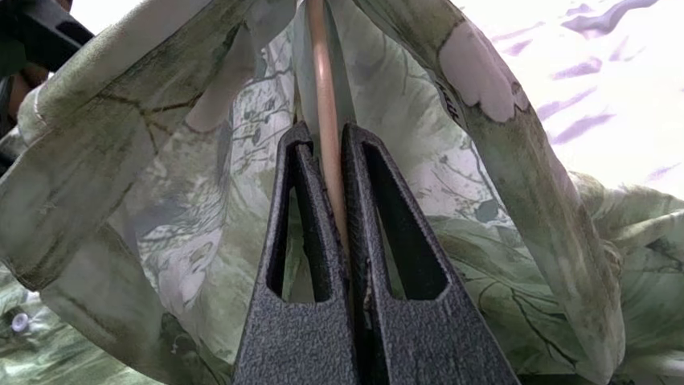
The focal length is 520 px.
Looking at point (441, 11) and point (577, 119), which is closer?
point (441, 11)

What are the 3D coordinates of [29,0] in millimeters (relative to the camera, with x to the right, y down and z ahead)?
(-138, -84, 210)

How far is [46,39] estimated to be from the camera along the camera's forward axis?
21.1cm

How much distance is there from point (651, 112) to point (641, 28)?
0.102 m

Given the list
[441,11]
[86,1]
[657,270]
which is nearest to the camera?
[441,11]

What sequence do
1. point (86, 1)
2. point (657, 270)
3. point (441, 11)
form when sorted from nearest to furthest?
point (441, 11), point (657, 270), point (86, 1)

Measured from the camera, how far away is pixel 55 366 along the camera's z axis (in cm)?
31.1

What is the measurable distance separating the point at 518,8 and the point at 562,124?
0.509ft

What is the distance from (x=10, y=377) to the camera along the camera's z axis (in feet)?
1.023

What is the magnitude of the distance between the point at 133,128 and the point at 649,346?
0.230m

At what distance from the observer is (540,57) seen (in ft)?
1.394

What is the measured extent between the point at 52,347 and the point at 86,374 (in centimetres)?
4.0

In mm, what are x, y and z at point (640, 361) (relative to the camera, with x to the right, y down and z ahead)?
(127, 72, 236)

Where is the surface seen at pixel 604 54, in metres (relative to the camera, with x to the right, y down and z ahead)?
(0.203, -0.108, 0.415)

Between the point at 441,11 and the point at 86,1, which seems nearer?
the point at 441,11

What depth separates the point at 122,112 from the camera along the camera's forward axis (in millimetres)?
134

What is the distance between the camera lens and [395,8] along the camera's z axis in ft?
0.413

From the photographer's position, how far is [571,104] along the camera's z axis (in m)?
0.387

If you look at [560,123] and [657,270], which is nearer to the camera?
[657,270]

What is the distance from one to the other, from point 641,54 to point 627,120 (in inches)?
3.03

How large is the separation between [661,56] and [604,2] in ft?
0.280

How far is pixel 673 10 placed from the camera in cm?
43.3

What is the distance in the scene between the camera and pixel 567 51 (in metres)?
0.424
